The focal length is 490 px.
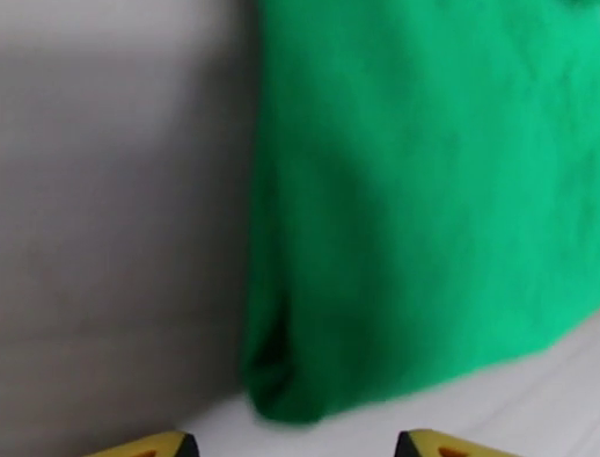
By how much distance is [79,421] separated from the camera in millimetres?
80

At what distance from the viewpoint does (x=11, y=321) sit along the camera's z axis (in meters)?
0.071

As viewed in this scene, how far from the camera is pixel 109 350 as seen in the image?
8.3 centimetres

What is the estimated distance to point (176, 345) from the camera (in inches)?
3.61

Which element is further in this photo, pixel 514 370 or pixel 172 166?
pixel 514 370

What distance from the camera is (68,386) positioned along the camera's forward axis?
78 mm

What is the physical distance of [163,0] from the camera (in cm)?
8.2

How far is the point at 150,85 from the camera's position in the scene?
8.3cm

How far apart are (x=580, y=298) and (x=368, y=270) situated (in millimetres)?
136

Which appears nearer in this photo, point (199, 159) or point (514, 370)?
point (199, 159)

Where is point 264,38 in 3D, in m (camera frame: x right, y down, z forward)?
(-0.007, -0.039, 0.094)

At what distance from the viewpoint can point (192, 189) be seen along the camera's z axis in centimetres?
9.1

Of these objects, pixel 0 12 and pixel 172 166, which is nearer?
pixel 0 12

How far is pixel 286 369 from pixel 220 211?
3.6 cm

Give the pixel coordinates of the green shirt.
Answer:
(427, 137)

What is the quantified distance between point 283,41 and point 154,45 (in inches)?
1.00

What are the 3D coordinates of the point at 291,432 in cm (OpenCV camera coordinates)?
(-0.2, 5.0, 11.3)
